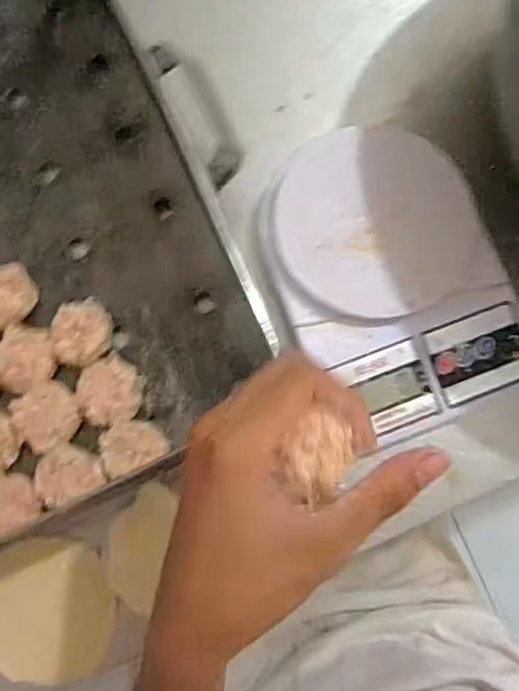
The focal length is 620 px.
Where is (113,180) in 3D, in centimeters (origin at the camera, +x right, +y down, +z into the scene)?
(-10.9, -12.3, 45.8)

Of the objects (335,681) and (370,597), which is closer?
(335,681)

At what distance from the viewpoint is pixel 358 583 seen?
567mm

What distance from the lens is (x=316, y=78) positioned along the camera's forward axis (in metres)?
0.492

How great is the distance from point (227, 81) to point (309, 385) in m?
0.314

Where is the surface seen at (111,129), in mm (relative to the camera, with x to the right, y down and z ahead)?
(-112, -163, 463)

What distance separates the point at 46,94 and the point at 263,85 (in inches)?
6.61

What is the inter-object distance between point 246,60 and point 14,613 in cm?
43.8

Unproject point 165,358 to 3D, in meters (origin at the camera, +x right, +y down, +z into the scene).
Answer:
(-0.066, 0.009, 0.434)

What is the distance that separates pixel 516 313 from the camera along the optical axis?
439 millimetres

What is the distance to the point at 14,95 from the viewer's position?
1.550 ft

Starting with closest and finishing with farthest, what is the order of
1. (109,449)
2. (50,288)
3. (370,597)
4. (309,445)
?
(309,445) → (109,449) → (50,288) → (370,597)

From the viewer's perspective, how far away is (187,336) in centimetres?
43.8

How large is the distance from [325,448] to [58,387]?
22.3 centimetres

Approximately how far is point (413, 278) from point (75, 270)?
240 mm

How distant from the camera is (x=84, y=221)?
455 millimetres

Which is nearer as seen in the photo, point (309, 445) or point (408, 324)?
point (309, 445)

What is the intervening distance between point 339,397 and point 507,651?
38.9 centimetres

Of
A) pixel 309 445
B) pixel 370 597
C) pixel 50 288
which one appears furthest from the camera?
pixel 370 597

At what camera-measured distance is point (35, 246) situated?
0.452 metres

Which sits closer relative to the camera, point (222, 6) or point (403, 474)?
point (403, 474)

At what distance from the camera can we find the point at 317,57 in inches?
19.53

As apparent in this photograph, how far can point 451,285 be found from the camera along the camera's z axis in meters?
0.432
